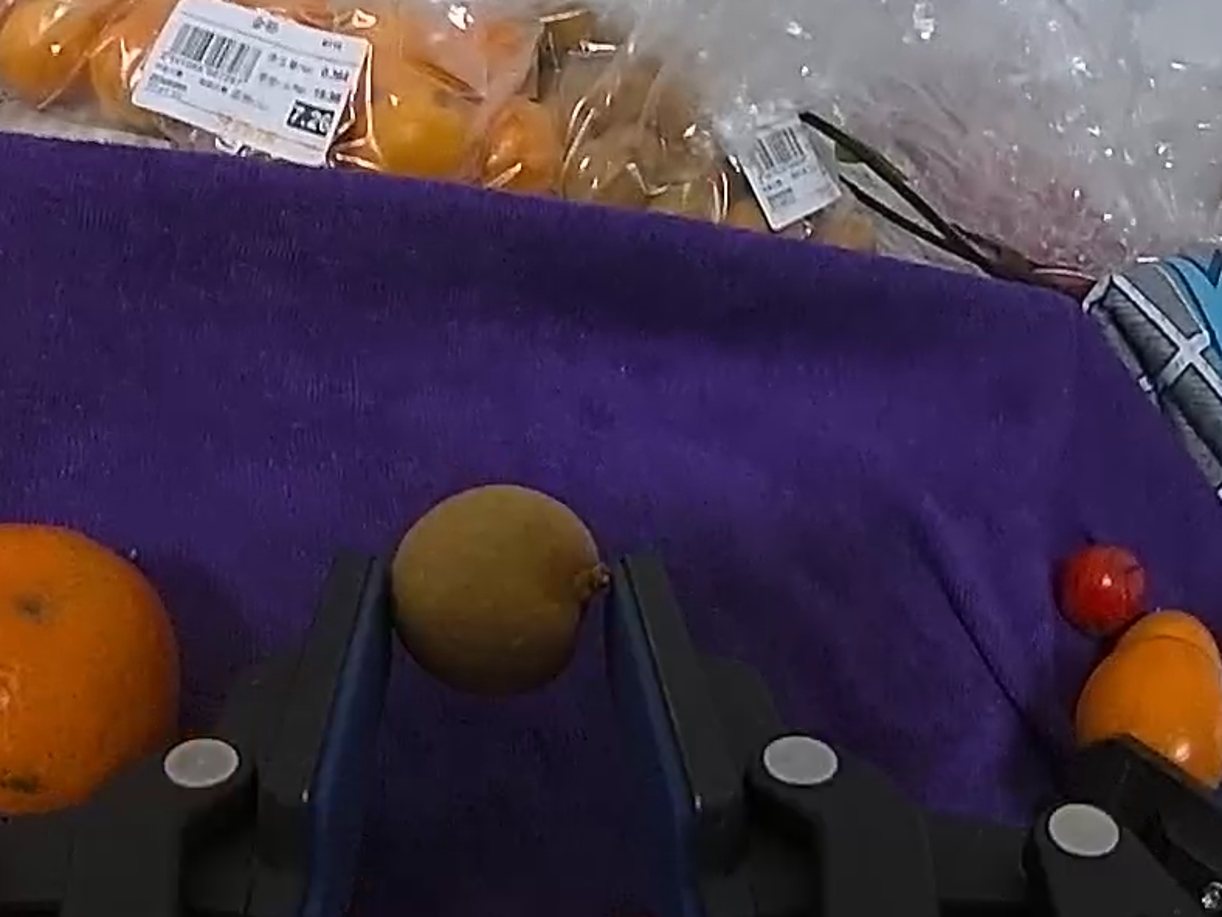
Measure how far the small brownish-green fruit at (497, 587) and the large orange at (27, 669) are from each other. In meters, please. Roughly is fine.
Best guess: 0.06 m.

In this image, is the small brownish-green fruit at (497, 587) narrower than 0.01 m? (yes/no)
no

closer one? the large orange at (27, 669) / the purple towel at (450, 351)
The large orange is nearer the lens.

